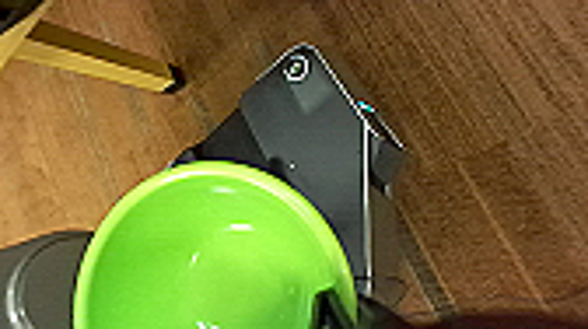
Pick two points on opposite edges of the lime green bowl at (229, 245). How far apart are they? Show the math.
Actual size ~ 12.4 cm
Opposite edges: (89, 245), (337, 245)
Size in pixels = 337 - 89 = 248 px
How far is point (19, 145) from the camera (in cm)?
172.4
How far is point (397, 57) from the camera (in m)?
0.85
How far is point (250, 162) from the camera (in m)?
0.76
